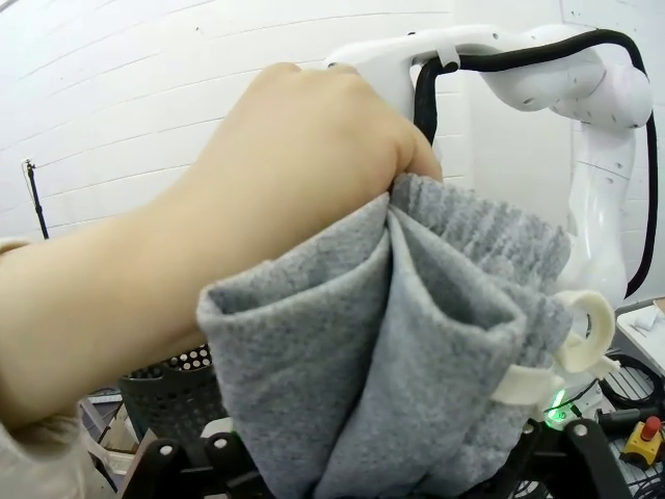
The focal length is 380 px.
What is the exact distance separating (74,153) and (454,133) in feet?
6.27

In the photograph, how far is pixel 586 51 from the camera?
0.40 m

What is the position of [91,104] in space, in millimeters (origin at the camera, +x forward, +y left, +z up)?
(1540, 1219, 766)

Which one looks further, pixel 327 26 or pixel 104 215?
pixel 104 215

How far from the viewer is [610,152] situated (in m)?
0.50

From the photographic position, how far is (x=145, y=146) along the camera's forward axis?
1.63 metres

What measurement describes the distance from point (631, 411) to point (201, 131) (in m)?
1.87

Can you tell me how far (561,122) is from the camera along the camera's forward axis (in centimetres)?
147.7

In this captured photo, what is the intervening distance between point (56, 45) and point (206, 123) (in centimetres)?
105.2

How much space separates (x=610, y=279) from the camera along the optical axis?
48.9 cm

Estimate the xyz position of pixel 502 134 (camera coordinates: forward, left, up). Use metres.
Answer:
(1.521, -0.776, 0.542)

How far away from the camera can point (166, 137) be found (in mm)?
1623

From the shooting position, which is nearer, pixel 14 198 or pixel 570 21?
pixel 570 21

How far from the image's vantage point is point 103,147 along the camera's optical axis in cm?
162.1

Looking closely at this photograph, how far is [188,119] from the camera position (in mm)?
1599

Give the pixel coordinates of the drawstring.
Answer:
[566, 348]

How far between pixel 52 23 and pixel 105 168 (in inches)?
37.27

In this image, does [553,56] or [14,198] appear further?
[14,198]

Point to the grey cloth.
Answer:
(394,355)
